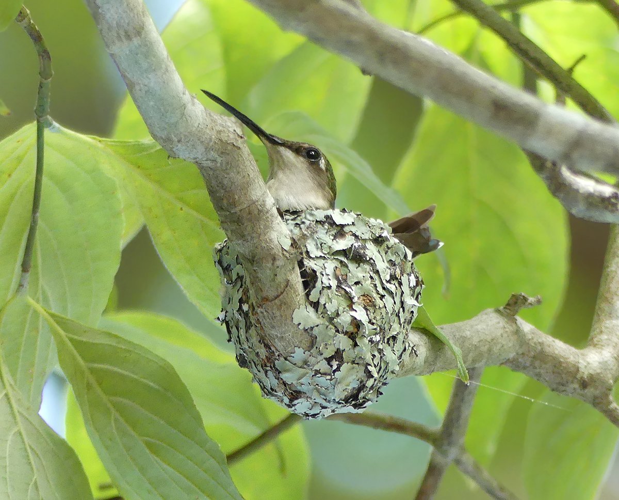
How far is the hummingbird at pixel <319, 185> from where the picture was taken? Depth: 0.180 m.
I'm trying to figure out how much farther back the broad green leaf at pixel <485, 235> is than point <241, 165>. Any idea? Just about 0.099 m.
How far from the camera would you say point <97, 303> is? Roughly 0.140 m.
Point <495, 316> to the hummingbird at pixel <319, 185>, how far? Best guess: 0.052 m.
Which would the camera see as farther away: point <282, 302> or point <495, 316>? I think point <495, 316>.
Can you estimate how far the broad green leaf at pixel <485, 235> is from point <241, 165>? Straight line: 0.111 m.
